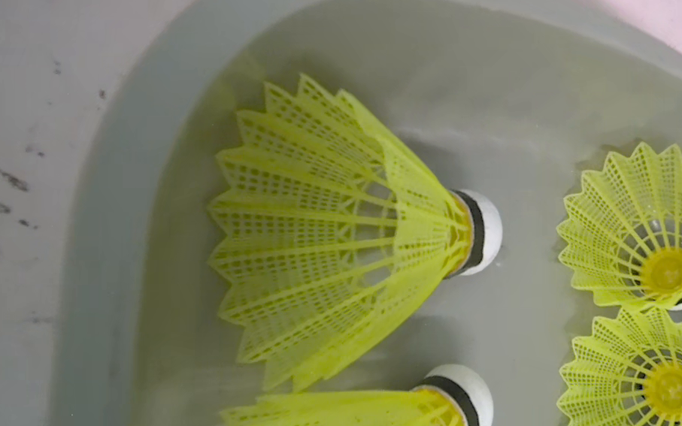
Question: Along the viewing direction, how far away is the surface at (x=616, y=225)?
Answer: Approximately 0.186 m.

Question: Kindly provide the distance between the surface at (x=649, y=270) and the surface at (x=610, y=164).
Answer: Just about 0.044 m.

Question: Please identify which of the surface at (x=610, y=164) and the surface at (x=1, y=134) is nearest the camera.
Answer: The surface at (x=1, y=134), by the look of it.

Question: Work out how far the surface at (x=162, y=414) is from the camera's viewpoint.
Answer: 0.130 m or so.

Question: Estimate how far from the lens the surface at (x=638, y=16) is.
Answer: About 0.228 m.

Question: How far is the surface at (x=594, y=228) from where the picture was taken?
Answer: The camera is 0.189 m from the surface at (x=594, y=228).

